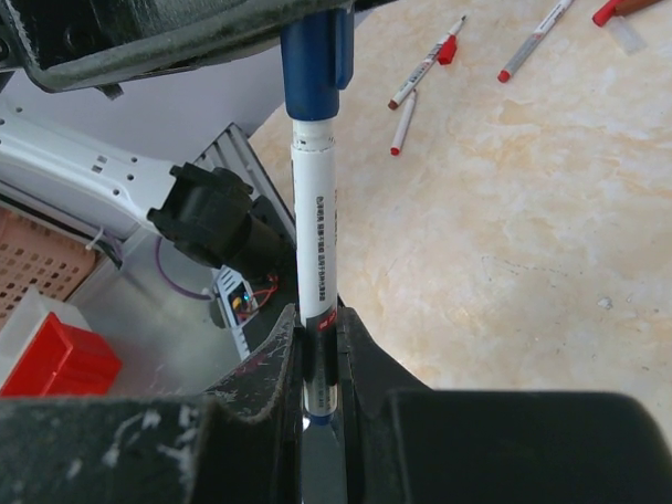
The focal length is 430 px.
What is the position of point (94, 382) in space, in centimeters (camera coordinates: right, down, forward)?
(-31.7, 17.2, 56.2)

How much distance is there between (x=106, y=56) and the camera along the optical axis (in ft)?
0.29

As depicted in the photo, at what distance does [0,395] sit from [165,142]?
42.6 centimetres

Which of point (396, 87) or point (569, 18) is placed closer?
point (569, 18)

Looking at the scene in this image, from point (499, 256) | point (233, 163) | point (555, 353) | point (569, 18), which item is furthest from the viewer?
point (233, 163)

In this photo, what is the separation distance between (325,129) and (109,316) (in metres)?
0.69

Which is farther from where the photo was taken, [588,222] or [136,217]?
[136,217]

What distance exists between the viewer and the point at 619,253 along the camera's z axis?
0.31 metres

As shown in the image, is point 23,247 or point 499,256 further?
point 23,247

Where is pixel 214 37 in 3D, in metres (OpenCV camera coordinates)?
(-0.022, -0.039, 0.078)

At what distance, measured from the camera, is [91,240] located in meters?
0.72

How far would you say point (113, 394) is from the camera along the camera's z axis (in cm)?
57.9

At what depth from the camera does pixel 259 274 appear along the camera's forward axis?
1.577 feet

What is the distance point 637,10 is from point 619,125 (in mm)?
123

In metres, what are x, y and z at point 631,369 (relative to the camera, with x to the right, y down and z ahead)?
(0.190, 0.076, 0.274)

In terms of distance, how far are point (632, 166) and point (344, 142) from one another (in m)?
0.31

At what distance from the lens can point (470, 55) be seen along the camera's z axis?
0.47 metres

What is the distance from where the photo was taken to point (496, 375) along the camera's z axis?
12.59 inches

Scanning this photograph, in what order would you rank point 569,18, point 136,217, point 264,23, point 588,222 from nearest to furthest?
point 264,23
point 588,222
point 136,217
point 569,18

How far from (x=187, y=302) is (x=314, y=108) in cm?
53.3

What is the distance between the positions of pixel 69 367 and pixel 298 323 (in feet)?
1.74

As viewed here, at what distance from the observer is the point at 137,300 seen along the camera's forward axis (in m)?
0.65

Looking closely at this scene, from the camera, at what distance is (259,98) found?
70.5cm
